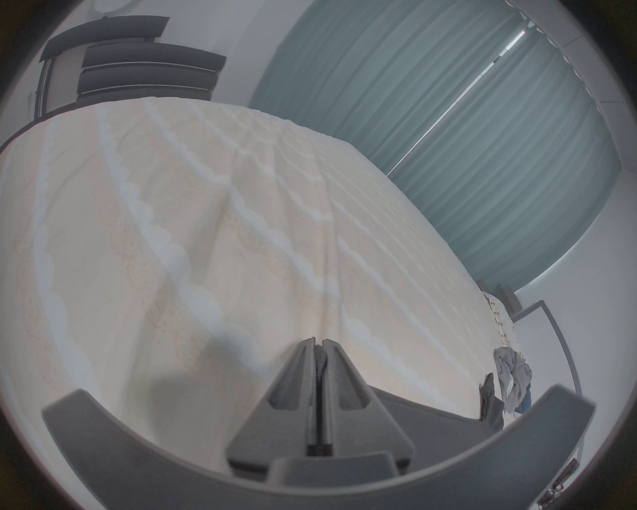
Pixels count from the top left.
<question>Between the surface at (457, 349) and the surface at (248, 311), which is at greater depth?</question>
<answer>the surface at (457, 349)</answer>
<question>Between the surface at (430, 339) and the surface at (308, 121), which is at greater depth?</question>
<answer>the surface at (308, 121)</answer>
<question>Between the surface at (391, 280) and the surface at (303, 310), which is at greater depth?</question>
<answer>the surface at (391, 280)</answer>
<question>If you stretched a string from the surface at (308, 121) straight to the surface at (399, 347), how long would it be in cm?</question>
<answer>180.1 centimeters</answer>
<question>Where along the depth axis is the surface at (399, 347), counting from the camera in cm?</question>
<answer>15.0 centimeters</answer>
<question>Based on this photo, what's the distance between the surface at (248, 311) and the surface at (303, 310) in cm?</question>
<answer>3.8 centimeters</answer>
